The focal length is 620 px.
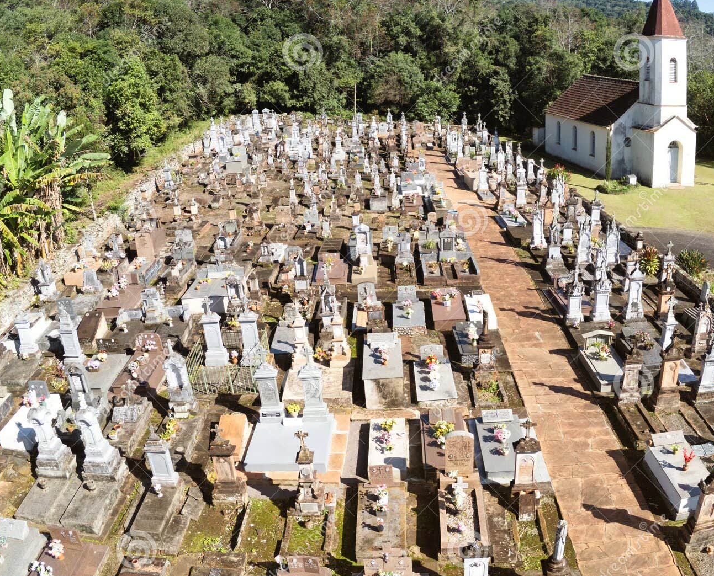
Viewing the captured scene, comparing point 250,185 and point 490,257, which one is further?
point 250,185

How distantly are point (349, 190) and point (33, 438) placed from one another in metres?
20.8

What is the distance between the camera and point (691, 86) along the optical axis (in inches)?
1742

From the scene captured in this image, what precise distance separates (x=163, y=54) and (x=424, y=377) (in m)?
39.7

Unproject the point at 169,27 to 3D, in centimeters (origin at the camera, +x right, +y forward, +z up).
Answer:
(-1470, 5042, 2046)

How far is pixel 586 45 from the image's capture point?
163 ft

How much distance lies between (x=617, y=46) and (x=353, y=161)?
23405mm

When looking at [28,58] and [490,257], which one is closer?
[490,257]

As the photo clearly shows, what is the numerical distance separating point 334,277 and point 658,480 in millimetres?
12395

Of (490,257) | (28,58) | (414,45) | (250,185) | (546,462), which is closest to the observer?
(546,462)

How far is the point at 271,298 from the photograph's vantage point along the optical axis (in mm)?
21206

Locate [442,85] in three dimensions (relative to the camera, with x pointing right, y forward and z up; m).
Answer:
(7.33, 53.71, 17.33)

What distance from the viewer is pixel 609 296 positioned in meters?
18.6

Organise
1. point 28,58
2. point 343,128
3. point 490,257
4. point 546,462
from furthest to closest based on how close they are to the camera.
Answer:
point 343,128 → point 28,58 → point 490,257 → point 546,462

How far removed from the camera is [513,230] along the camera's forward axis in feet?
84.8

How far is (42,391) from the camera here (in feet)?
49.2

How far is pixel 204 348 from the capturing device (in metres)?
17.6

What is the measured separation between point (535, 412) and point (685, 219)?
71.0 feet

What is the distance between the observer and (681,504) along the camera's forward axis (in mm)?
11014

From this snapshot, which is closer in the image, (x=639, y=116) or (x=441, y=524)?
(x=441, y=524)

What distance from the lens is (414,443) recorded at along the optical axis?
13495mm

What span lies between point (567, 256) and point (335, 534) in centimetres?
1562

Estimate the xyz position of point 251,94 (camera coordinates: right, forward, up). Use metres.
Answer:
(-8.73, 52.81, 16.11)
